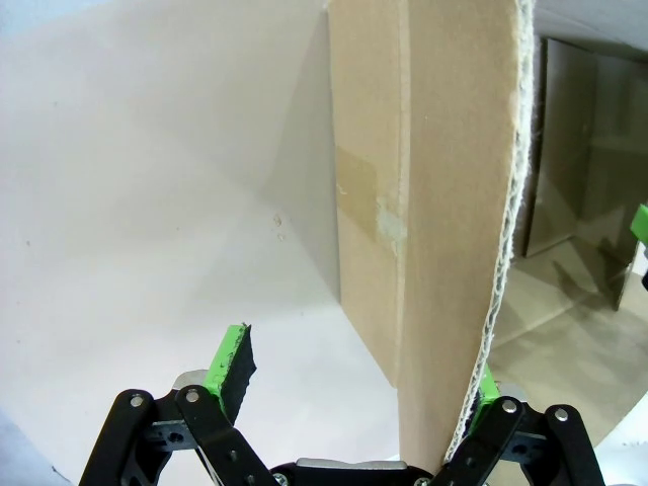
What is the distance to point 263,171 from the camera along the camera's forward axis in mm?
253

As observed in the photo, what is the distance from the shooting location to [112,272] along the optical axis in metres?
0.243

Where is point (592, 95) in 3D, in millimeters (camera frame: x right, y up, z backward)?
(316, 180, -321)

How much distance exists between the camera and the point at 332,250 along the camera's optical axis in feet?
0.993

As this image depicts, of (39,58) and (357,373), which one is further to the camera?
(357,373)

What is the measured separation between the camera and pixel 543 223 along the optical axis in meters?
0.371

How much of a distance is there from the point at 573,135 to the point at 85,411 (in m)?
0.597

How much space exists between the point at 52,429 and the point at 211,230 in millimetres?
293

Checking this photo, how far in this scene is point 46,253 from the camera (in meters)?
0.216

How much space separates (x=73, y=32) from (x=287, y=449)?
1.533ft

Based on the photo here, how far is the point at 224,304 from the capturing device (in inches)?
11.34

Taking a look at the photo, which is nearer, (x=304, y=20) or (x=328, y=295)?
(x=304, y=20)

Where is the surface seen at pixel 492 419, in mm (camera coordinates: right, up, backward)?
(45, -46, -84)

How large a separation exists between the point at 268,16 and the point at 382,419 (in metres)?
0.462

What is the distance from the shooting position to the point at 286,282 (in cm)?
30.0

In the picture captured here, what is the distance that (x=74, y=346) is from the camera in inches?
9.99

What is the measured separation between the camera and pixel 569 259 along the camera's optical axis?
1.174 feet

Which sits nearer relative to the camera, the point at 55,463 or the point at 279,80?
the point at 279,80

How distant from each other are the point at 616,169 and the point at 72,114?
519 mm

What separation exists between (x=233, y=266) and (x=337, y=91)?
150 millimetres

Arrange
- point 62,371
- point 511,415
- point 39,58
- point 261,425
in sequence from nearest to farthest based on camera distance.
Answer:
point 511,415 → point 39,58 → point 62,371 → point 261,425

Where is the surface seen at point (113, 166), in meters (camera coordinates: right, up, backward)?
(-0.141, 0.055, -0.213)

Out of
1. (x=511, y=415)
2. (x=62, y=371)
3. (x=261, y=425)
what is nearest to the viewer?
(x=511, y=415)
